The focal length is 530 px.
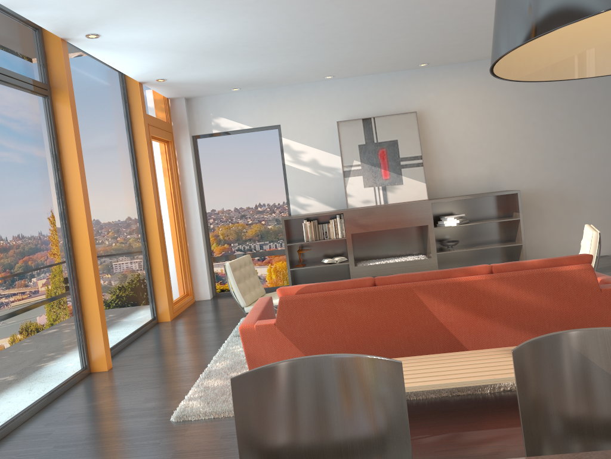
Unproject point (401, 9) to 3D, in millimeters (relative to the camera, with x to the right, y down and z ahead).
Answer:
(947, -2122, 5230)

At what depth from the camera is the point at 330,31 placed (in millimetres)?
5656

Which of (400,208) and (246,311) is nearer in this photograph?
(246,311)

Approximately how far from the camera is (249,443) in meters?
1.48

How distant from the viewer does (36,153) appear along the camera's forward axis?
4.62m

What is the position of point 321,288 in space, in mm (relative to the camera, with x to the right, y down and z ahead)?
(109, 424, 3508)

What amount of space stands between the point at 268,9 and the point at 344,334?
303 cm

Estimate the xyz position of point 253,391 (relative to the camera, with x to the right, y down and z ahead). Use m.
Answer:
(-0.15, 0.47, 1.50)

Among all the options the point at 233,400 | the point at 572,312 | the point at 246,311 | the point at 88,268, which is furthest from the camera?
the point at 246,311

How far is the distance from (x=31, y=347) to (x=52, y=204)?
1294mm

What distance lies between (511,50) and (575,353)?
44.4 inches

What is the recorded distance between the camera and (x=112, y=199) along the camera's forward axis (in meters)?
6.09

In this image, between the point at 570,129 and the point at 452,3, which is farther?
the point at 570,129

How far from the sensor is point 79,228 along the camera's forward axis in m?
4.99

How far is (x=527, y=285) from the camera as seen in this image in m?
3.37

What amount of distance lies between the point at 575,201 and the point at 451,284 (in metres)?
5.69

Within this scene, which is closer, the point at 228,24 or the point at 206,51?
the point at 228,24

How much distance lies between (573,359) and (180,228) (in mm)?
7099

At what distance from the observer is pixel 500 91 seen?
800 cm

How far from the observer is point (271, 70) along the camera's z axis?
7.09 metres

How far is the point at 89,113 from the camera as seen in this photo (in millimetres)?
5739

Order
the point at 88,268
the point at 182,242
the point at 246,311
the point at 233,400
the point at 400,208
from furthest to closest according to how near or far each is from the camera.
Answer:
the point at 182,242, the point at 400,208, the point at 246,311, the point at 88,268, the point at 233,400

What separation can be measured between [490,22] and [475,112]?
215 cm
